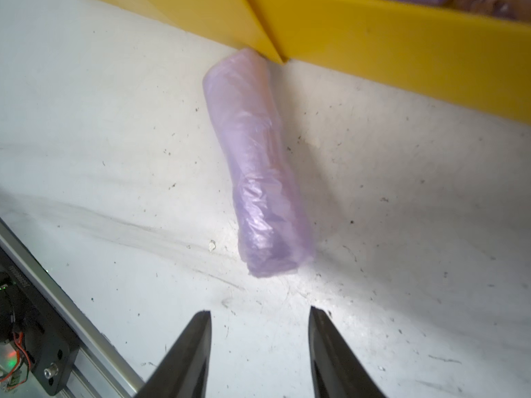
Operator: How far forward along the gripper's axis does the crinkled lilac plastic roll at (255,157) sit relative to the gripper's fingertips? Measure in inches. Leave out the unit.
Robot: 2.0
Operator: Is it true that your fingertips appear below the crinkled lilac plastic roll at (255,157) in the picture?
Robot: yes
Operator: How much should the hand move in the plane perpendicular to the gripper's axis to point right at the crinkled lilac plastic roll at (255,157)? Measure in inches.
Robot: left by 0.1; up by 2.0
